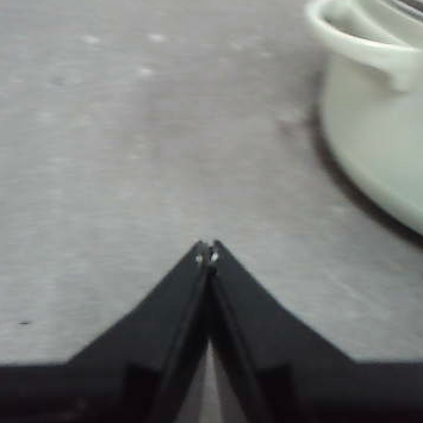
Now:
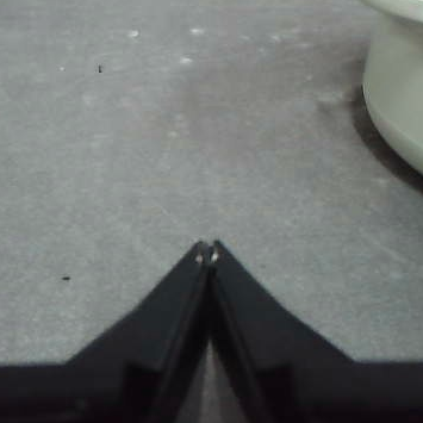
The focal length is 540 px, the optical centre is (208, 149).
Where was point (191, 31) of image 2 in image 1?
[151, 38]
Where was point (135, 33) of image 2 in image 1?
[93, 40]
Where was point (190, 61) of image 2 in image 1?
[150, 72]
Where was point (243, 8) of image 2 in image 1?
[205, 12]
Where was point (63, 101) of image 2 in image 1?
[20, 119]
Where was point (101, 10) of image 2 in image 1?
[59, 11]
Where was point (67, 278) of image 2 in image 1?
[26, 323]
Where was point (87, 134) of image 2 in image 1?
[45, 157]
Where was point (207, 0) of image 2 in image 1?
[169, 2]
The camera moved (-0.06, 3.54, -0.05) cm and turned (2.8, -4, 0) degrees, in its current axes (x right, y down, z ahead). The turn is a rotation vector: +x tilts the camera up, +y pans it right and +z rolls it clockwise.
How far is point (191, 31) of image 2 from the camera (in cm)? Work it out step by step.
In image 1: (151, 38)
Lens distortion: small
Without the rotation = (151, 38) rotated by (-2.8, 4, 0) degrees = (189, 66)
Parallax in y = 66 - 31 = 35 px
Pixels from centre = 66 - 149 = -83 px
Depth = (focal length · move down - pixels from centre · move ahead) / parallax = (540 · 3.54 - (-83) · (-0.05)) / 35 = (1911.6 - 4.15) / 35 = 1907.45 / 35 = 54.5 cm
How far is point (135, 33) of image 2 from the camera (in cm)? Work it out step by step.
In image 1: (93, 40)
Lens distortion: small
Without the rotation = (93, 40) rotated by (-2.8, 4, 0) degrees = (133, 68)
Parallax in y = 68 - 33 = 35 px
Pixels from centre = 68 - 149 = -81 px
Depth = (focal length · move down - pixels from centre · move ahead) / parallax = (540 · 3.54 - (-81) · (-0.05)) / 35 = (1911.6 - 4.05) / 35 = 1907.55 / 35 = 54.5 cm
